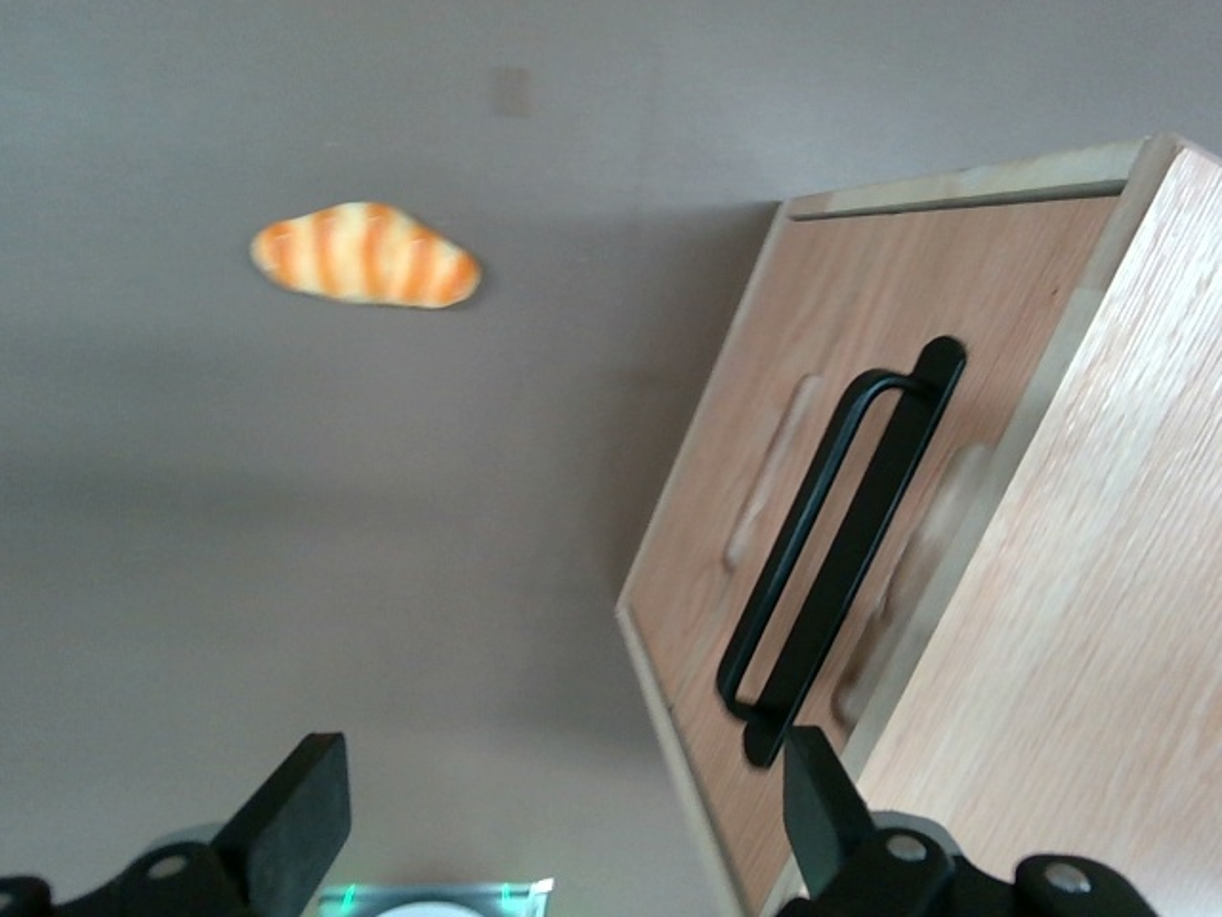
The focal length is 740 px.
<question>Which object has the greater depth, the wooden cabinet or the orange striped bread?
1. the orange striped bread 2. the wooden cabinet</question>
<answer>1. the orange striped bread</answer>
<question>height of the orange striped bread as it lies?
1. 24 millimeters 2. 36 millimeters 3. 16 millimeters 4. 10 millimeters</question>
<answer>2. 36 millimeters</answer>
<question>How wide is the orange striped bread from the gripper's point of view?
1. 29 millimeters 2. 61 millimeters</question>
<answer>2. 61 millimeters</answer>
